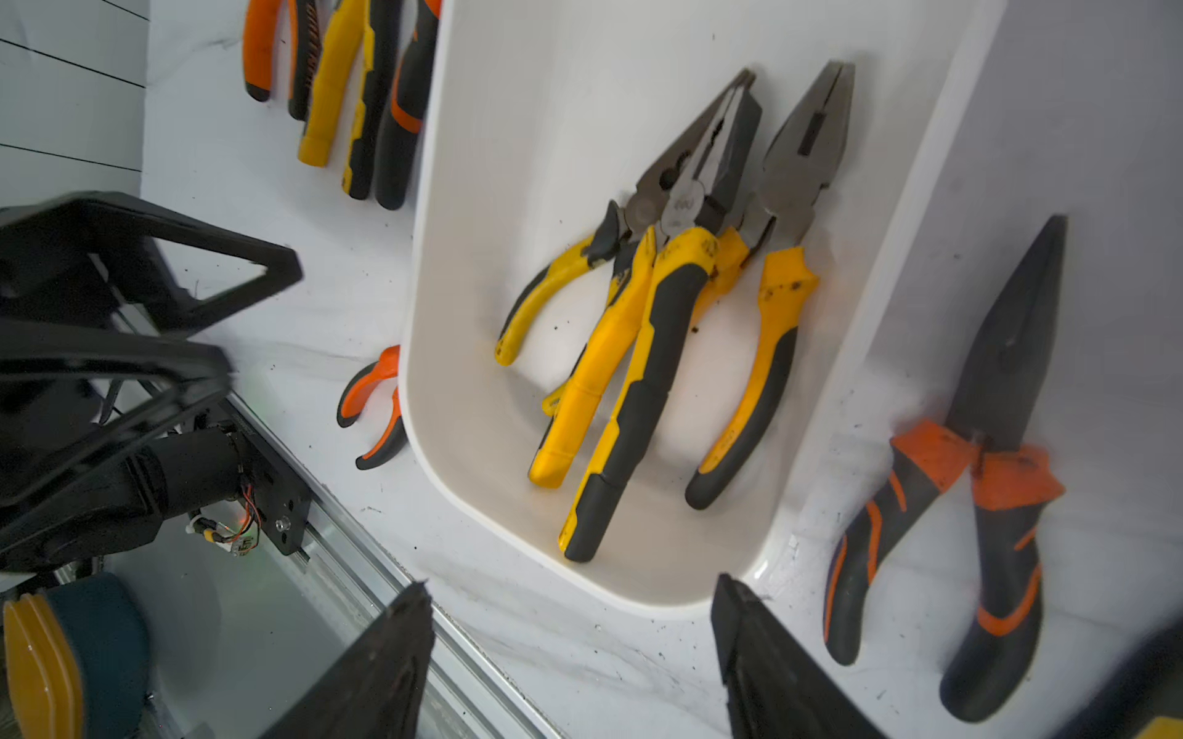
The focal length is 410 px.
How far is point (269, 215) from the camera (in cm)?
33.3
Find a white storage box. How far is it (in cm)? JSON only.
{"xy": [569, 88], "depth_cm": 20.4}
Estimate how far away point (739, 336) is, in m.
0.18
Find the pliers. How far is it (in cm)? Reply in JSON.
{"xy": [979, 437], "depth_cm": 13.8}
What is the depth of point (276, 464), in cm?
35.8
